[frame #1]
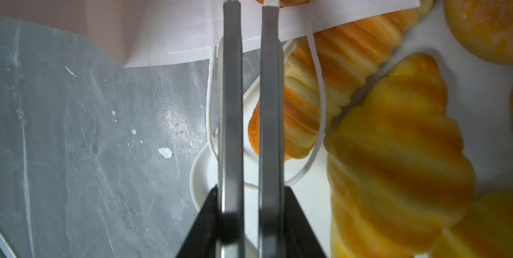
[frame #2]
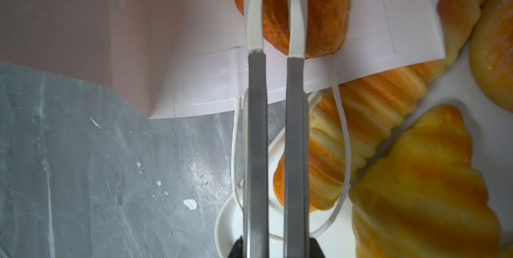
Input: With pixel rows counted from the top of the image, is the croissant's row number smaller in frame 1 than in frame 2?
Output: yes
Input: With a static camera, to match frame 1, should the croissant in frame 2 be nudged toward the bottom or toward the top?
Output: toward the top
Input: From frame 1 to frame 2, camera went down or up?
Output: up
